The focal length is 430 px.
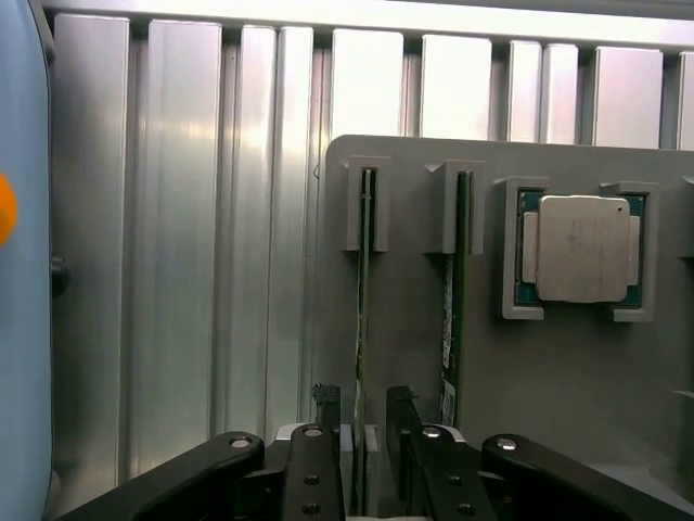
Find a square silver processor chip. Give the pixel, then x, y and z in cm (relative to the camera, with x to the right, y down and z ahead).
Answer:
(575, 250), at (9.2, -0.6, 17.1)

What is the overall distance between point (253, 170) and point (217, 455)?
12.7 centimetres

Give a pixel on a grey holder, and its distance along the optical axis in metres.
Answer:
(412, 359), 0.183 metres

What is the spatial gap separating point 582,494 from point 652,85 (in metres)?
0.19

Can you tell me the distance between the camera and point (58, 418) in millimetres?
185

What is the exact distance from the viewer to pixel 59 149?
0.18m

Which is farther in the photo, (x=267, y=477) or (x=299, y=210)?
(x=299, y=210)

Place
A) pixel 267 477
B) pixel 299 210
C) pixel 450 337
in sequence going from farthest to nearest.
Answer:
pixel 299 210
pixel 450 337
pixel 267 477

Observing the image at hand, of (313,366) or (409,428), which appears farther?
(313,366)

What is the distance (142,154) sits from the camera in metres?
0.19

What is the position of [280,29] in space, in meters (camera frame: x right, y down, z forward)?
(-0.029, -0.104, 0.187)

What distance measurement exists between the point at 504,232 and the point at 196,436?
16.0cm

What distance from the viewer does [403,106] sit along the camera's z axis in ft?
0.63

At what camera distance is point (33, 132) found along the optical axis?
0.15m

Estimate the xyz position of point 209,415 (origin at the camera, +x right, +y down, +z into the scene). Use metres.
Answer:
(-0.060, 0.066, 0.188)

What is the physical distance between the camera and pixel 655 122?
19.3 cm

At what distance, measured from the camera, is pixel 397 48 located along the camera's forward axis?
0.619 feet

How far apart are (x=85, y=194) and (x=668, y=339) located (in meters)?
0.27

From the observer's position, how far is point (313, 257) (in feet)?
0.62
